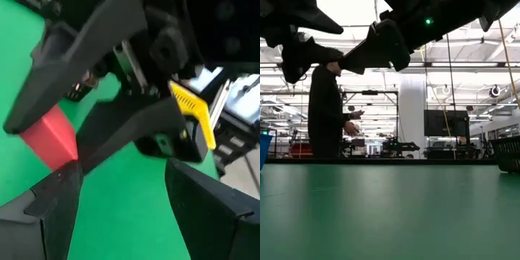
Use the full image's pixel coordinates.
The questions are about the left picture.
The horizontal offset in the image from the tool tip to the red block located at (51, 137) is 1.3 in to the left.
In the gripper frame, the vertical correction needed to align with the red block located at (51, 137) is 0.7 in up.
